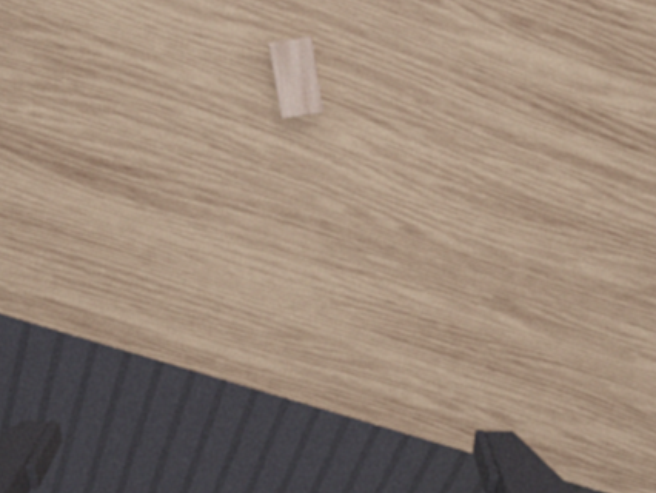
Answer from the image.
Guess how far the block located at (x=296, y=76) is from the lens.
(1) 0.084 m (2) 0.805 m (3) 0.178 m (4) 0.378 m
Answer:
4
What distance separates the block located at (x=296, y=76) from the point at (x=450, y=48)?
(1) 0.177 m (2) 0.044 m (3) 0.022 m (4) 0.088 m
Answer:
4
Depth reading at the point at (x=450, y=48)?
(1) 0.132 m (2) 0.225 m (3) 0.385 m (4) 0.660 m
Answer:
3
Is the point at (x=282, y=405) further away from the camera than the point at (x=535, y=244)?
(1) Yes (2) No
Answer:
1
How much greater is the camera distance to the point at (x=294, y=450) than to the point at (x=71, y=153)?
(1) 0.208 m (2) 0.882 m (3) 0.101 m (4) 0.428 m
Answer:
2
